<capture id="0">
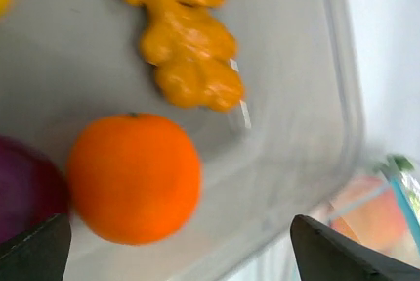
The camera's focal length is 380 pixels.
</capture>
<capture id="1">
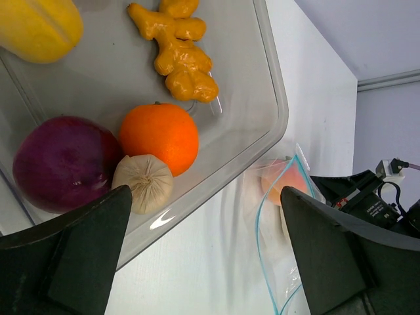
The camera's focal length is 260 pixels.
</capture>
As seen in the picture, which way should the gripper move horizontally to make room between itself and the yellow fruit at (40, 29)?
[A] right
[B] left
[A] right
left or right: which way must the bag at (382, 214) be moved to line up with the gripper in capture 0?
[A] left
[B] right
[A] left
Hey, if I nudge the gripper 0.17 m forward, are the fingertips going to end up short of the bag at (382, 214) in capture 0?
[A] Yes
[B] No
[B] No
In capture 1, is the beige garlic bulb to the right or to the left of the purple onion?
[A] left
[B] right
[B] right
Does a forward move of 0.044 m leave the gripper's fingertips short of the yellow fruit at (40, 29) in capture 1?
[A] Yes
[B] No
[A] Yes
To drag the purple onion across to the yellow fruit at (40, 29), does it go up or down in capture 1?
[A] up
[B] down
[A] up
